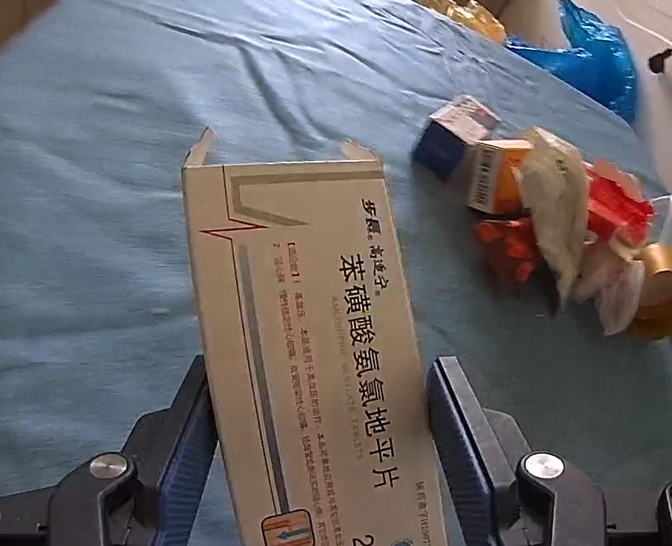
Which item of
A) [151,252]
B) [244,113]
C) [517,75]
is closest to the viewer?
[151,252]

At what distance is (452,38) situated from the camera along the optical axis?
535mm

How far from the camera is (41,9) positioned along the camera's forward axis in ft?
4.090

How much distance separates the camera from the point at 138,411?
17.5 cm

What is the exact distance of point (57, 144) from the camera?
226 millimetres

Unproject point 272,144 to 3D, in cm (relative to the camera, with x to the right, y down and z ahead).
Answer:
(-3.8, -7.6, 29.4)

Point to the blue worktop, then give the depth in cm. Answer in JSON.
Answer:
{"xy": [68, 152], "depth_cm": 22.7}

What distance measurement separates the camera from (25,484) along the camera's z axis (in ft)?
0.459

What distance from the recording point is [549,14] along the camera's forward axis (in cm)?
118.4

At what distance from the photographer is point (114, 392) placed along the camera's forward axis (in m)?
0.175

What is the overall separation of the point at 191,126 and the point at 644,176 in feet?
1.836

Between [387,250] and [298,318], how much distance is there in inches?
1.07

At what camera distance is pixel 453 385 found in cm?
10.6

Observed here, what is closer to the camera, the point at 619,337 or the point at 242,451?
the point at 242,451

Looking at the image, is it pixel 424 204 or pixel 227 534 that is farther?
pixel 424 204

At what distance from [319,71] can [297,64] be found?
0.018 metres

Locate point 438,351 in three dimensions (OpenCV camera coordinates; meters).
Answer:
(0.052, 0.041, 0.253)

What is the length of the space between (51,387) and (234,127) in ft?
0.613

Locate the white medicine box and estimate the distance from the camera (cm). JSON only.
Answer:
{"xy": [310, 373], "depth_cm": 10.9}
